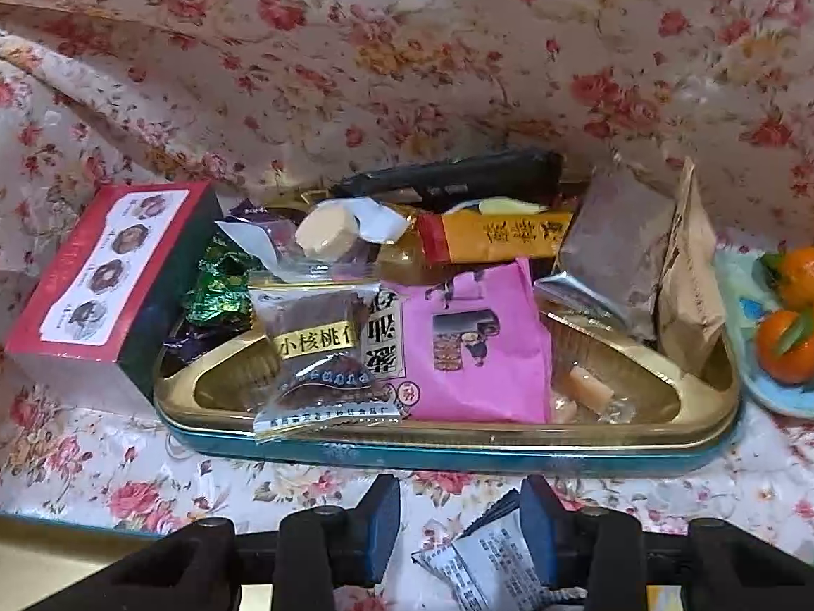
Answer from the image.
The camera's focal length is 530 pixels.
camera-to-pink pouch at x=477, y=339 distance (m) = 0.234
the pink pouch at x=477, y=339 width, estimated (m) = 0.065
